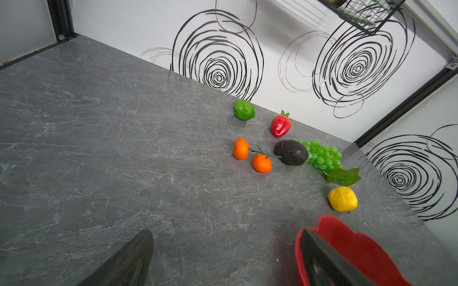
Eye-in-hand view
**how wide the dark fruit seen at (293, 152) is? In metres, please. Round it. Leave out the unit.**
0.08

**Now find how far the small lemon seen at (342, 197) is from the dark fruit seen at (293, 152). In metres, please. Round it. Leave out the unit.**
0.14

